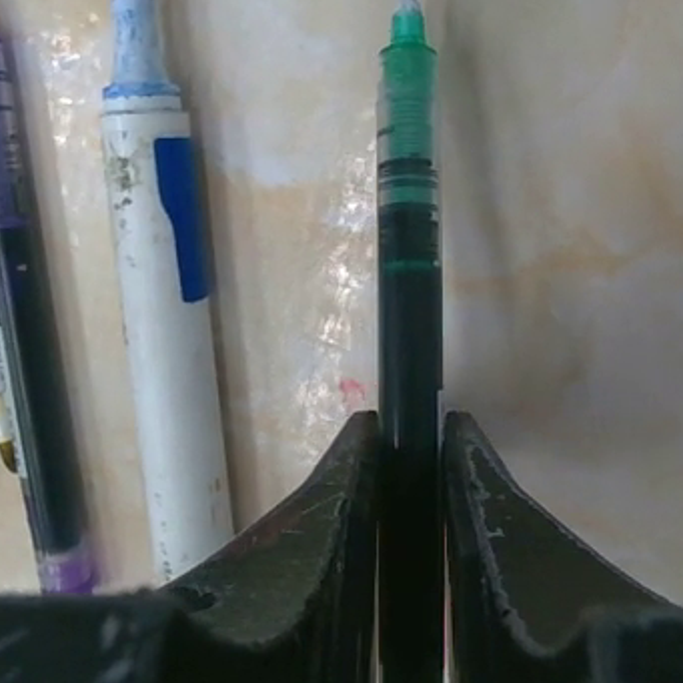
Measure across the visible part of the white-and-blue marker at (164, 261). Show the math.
True span ≈ 1.5 cm
Endpoints: (117, 267), (209, 256)
Apparent span = √((209 - 117)² + (267 - 256)²) = 93 px
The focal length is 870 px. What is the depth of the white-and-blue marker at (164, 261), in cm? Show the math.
Depth = focal length · true span / apparent span = 870 · 1.5 / 93 = 14.0 cm
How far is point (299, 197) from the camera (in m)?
0.152
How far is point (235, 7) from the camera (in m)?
0.148
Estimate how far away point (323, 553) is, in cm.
8.5
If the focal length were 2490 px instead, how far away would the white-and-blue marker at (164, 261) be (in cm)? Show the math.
Depth = focal length · true span / apparent span = 2490 · 1.5 / 93 = 40.2 cm
